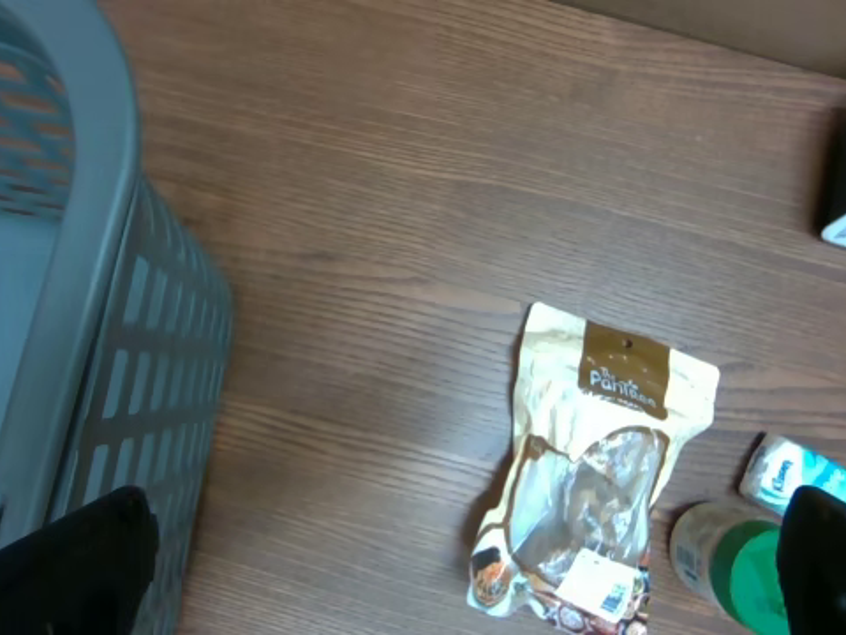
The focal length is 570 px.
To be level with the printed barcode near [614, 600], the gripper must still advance 19.3 centimetres.
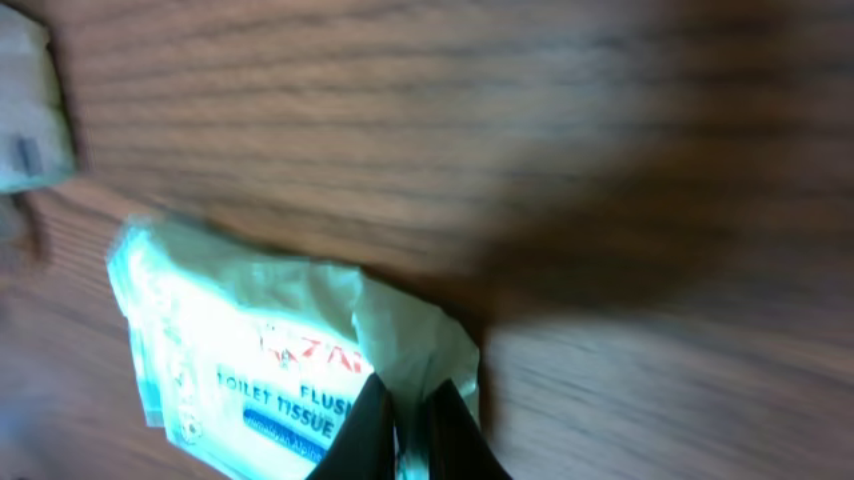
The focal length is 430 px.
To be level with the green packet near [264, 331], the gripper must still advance 1.8 centimetres.
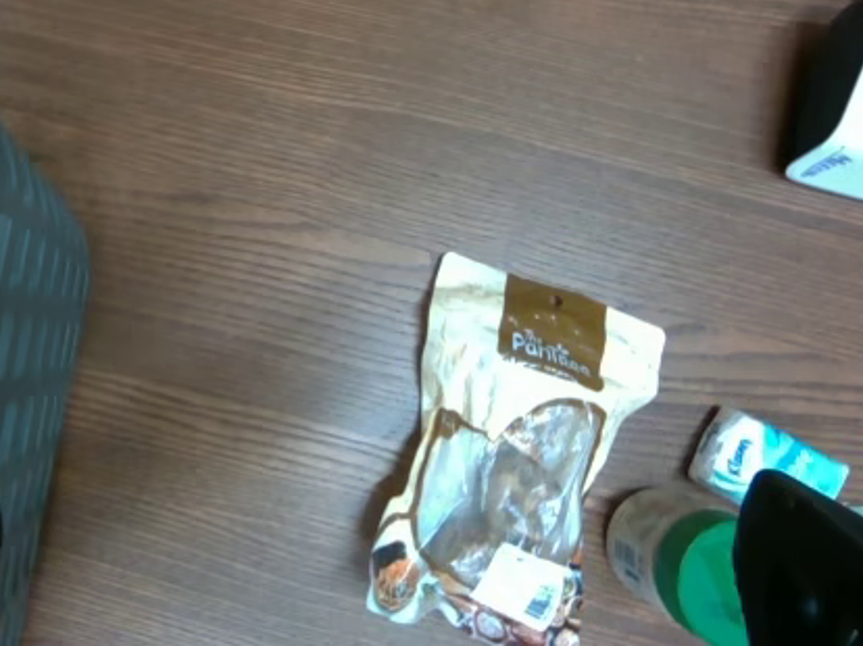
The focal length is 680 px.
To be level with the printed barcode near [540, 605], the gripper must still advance 19.4 centimetres.
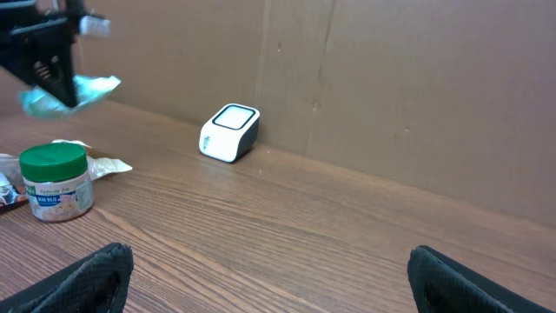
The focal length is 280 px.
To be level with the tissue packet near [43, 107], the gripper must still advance 28.0 centimetres.
